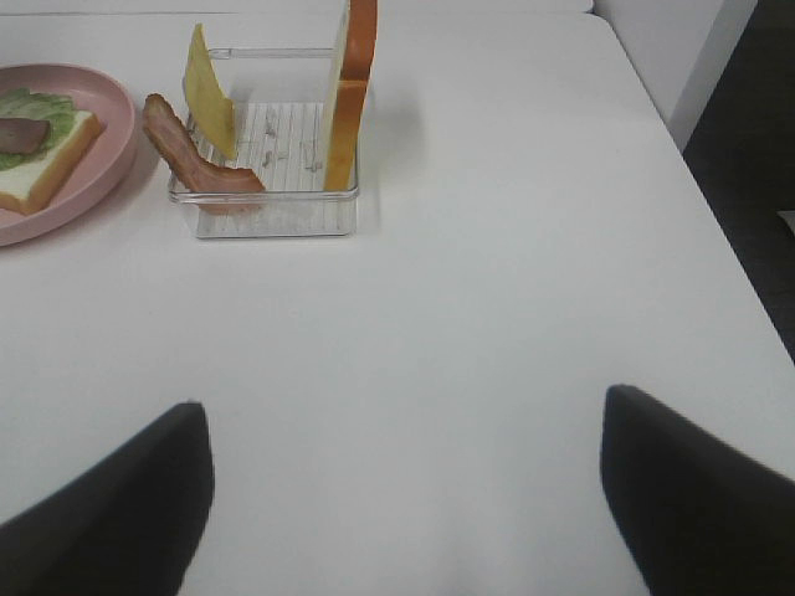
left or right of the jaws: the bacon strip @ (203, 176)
left
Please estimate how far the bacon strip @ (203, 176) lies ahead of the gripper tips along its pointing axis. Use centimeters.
34.4 centimeters
